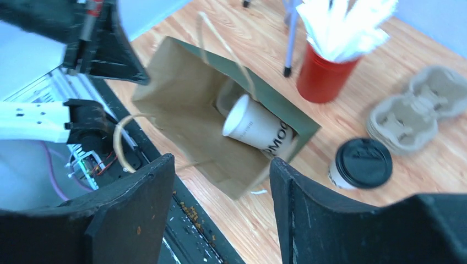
1. Robot, is the bag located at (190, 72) under 0.42 metres from your finger tips?
yes
2. How far does the hand have to reach forward to get level with the cup located at (253, 126), in metres?
about 0.189 metres
3. The cup located at (253, 126) right of the gripper?
yes
